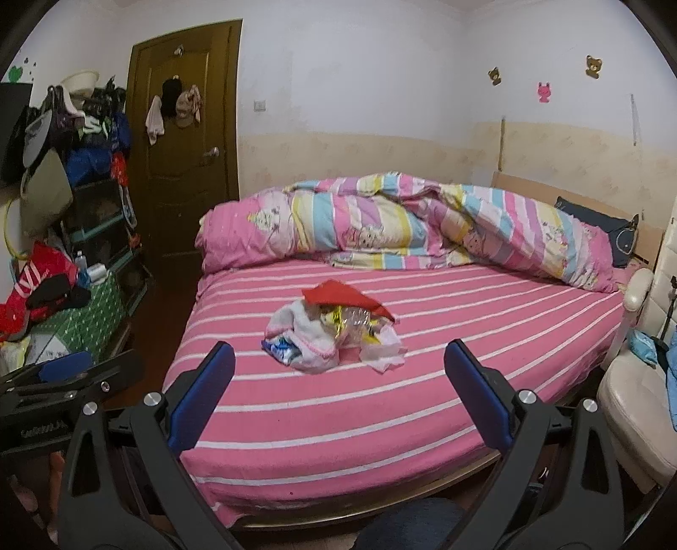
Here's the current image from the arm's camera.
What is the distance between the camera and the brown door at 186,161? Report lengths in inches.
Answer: Around 59.2 inches.
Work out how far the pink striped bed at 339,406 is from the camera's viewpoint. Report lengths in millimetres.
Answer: Depth: 383 millimetres.
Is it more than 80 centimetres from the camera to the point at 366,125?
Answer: yes
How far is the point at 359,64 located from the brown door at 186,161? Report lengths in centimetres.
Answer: ~149.6 centimetres
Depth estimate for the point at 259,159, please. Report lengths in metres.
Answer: The point at 259,159 sits about 1.694 metres away.
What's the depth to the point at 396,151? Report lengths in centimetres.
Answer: Depth: 191.6 centimetres.
